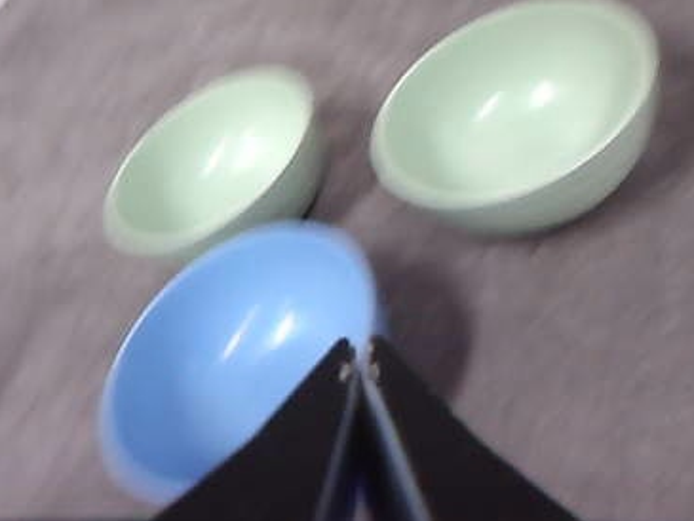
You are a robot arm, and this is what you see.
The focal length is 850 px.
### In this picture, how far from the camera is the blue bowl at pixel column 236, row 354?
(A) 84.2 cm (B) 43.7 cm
B

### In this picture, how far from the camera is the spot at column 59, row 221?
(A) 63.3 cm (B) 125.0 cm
A

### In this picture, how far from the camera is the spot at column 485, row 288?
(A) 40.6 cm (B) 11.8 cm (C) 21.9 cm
A

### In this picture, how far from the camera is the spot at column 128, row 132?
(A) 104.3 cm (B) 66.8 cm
B

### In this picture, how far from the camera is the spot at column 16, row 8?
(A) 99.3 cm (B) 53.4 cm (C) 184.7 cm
A

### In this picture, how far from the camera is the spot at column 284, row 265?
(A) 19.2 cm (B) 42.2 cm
B

